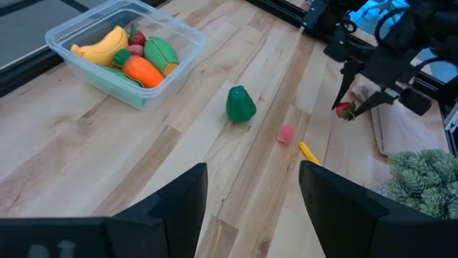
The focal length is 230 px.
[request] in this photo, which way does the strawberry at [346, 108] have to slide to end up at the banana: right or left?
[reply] Left.
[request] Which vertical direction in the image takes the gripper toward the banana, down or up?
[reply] Up.
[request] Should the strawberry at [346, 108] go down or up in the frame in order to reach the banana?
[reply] Up.
